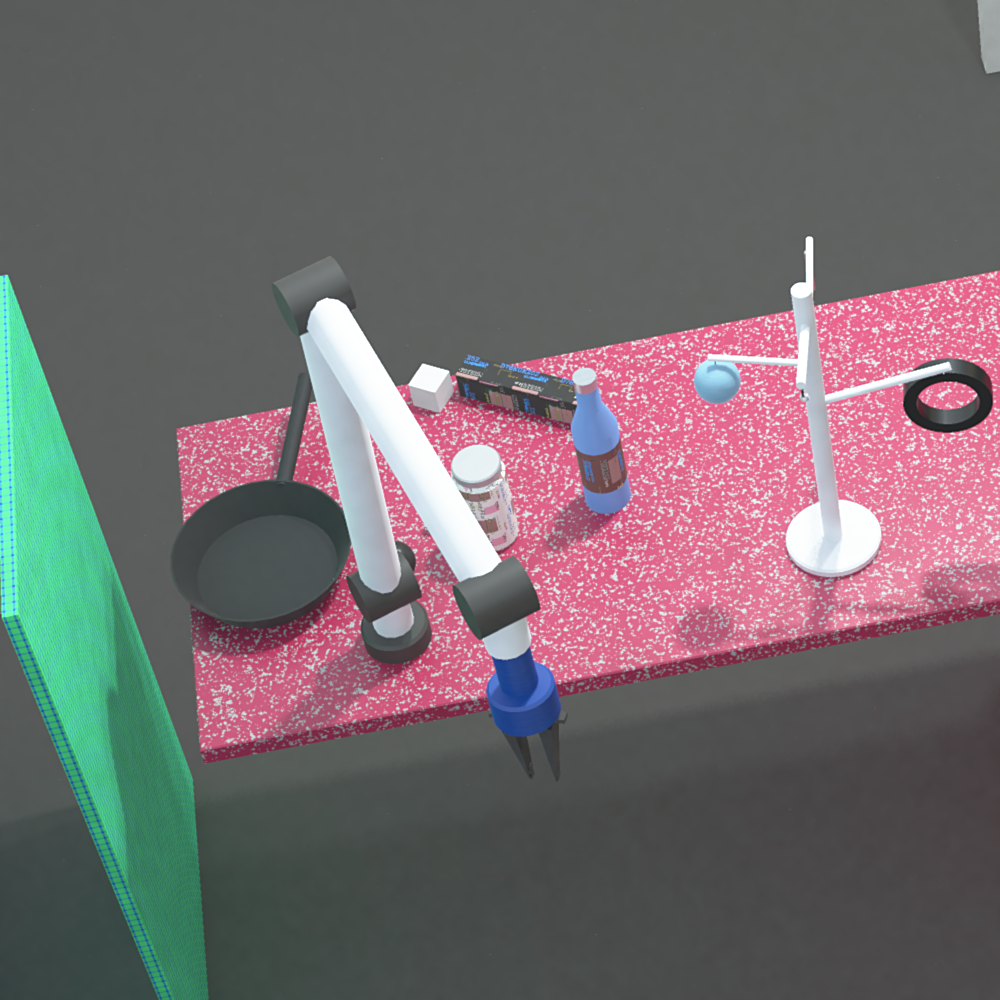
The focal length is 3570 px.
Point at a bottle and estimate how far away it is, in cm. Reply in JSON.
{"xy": [598, 448], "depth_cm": 454.1}
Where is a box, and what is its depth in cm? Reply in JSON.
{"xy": [517, 388], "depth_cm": 474.6}
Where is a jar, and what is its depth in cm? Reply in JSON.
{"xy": [486, 492], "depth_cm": 453.1}
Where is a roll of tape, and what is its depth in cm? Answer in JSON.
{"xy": [949, 416], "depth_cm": 437.2}
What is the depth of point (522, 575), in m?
3.833
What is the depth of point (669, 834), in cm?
523.9
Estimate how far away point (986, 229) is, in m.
5.945
